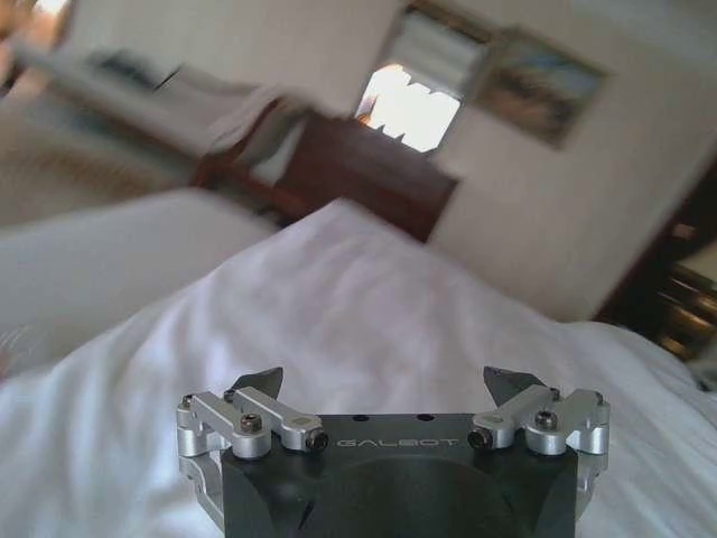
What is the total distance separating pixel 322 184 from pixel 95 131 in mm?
1661

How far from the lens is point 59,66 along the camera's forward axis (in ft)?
9.33

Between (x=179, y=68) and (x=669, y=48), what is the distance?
365.2 cm

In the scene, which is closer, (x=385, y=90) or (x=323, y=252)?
(x=323, y=252)

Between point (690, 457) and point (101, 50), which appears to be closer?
point (690, 457)

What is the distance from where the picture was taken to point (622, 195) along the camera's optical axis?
342.2 centimetres

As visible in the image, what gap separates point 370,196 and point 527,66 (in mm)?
1517

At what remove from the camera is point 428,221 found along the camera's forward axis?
316.5cm

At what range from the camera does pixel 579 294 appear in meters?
3.66

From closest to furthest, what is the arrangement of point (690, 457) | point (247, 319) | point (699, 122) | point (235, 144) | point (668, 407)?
point (247, 319) < point (690, 457) < point (668, 407) < point (235, 144) < point (699, 122)

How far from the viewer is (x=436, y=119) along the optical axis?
338.0 cm

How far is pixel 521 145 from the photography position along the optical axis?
3399 millimetres

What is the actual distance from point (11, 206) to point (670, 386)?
2.44 meters

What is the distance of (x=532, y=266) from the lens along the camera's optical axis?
3.64m

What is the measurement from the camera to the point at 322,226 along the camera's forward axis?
4.300ft

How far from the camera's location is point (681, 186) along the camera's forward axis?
11.032ft

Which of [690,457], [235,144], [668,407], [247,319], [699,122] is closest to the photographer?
[247,319]

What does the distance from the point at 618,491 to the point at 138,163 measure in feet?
10.41

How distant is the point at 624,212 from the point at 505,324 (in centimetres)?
281.3

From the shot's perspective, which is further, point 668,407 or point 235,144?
point 235,144

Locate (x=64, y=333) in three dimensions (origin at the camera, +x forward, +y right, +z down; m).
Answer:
(0.703, -0.477, 0.093)

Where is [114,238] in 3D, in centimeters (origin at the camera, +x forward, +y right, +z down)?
(104.7, -58.8, -8.9)

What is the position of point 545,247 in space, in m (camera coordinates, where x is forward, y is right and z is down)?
(3.592, 1.496, -0.231)
